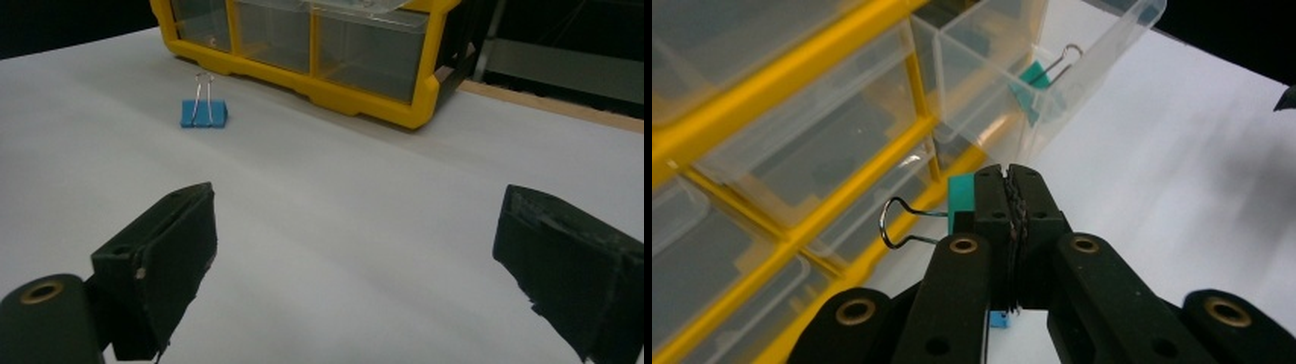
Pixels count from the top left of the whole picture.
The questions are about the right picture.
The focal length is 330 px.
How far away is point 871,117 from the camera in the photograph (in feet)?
0.652

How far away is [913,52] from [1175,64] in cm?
40.3

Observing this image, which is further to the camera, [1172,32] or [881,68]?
[1172,32]

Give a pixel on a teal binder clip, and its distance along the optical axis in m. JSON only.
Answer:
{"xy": [960, 202], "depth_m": 0.108}

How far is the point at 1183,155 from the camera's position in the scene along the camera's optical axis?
368 mm

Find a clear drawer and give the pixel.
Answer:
(1077, 68)

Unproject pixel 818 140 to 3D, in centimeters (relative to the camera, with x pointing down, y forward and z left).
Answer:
(-2.3, 17.6, 8.3)

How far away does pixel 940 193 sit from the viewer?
1.047ft

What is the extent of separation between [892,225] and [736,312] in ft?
0.440

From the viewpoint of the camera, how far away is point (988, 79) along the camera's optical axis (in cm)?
17.3

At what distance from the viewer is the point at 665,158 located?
0.117m

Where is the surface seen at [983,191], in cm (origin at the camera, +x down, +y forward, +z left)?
(0.3, 9.6, -0.3)

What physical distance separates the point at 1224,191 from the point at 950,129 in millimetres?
302

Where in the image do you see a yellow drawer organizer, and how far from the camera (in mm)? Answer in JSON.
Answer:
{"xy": [781, 244], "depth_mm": 194}

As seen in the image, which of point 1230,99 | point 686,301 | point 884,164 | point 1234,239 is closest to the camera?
point 686,301

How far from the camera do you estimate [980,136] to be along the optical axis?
0.218 meters

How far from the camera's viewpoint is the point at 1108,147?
14.68 inches

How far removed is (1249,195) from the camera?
34.5 centimetres

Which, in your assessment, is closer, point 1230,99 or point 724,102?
point 724,102

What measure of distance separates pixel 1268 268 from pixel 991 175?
34.3 centimetres
